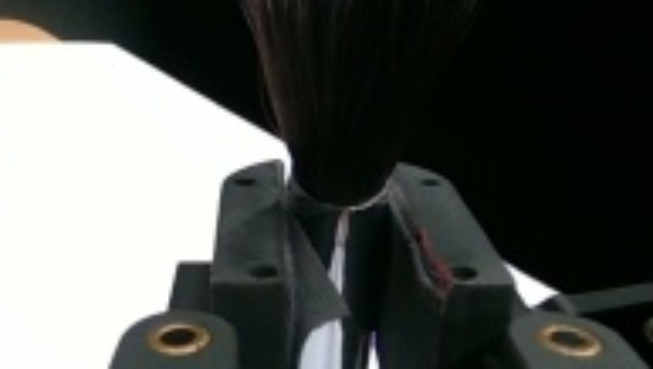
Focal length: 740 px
Which one is deeper in the image, the make-up brush located at 360,1 or the point at 153,110? Answer in a sentence. -> Comparing how far the point at 153,110 and the make-up brush located at 360,1 are from the camera, the farther is the point at 153,110.
What's farther from the viewpoint: the point at 424,194 or the point at 123,262? Answer in a sentence. -> Between the point at 424,194 and the point at 123,262, the more distant from the lens is the point at 123,262.
Tell me the distance from the viewpoint to the point at 1,130. Answer in a sentence. -> As far as I can tell, the point at 1,130 is 40.0 cm from the camera.
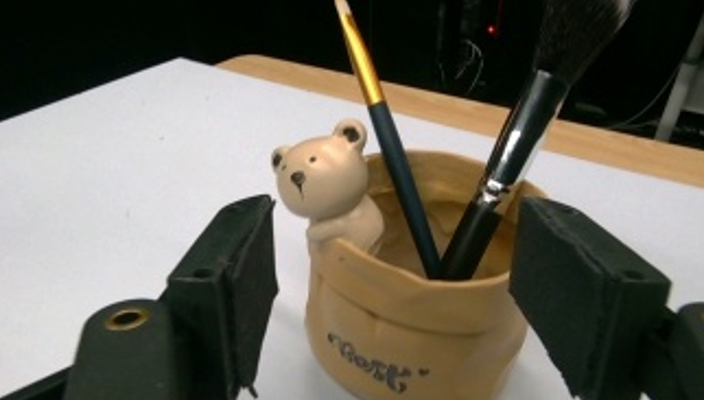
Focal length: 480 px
Which one is deeper in the image, the point at 399,92 or the tan bear pot located at 414,335? Answer in a sentence. -> Comparing how far the tan bear pot located at 414,335 and the point at 399,92 are from the camera, the farther is the point at 399,92.
What's farther from the viewpoint: the point at 447,66 or the point at 12,357? Answer in a sentence. -> Between the point at 447,66 and the point at 12,357, the more distant from the lens is the point at 447,66.
Tell me the distance from the viewpoint to the point at 53,158. Answer in a sentence. -> As far as I can tell, the point at 53,158 is 36.5 cm from the camera.
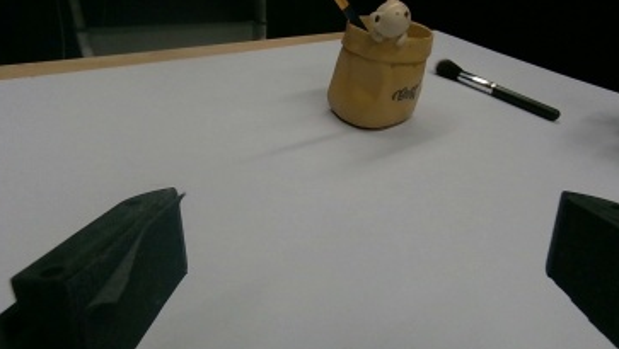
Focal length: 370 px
Which one is deeper in the image, the point at 118,40 or the point at 67,210? Answer in a sentence. -> Comparing how far the point at 67,210 and the point at 118,40 are from the camera, the farther is the point at 118,40.
What's farther from the viewpoint: the point at 4,293 or the point at 326,126? Answer in a sentence. -> Between the point at 4,293 and the point at 326,126, the more distant from the lens is the point at 326,126.
Tell me the distance from the viewpoint to the point at 179,162. Answer in a sentence. -> As far as I can tell, the point at 179,162 is 25.8 cm from the camera.
